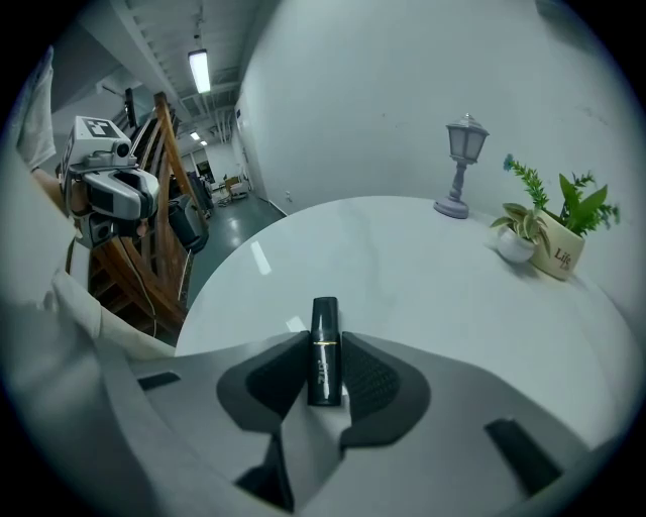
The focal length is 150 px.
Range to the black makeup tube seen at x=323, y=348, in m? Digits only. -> 0.100
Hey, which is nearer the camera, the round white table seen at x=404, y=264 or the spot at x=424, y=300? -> spot at x=424, y=300
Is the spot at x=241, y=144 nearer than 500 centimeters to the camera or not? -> yes
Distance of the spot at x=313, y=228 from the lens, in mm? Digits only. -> 250
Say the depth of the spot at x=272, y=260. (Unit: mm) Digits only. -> 197
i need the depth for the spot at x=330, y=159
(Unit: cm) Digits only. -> 74.4
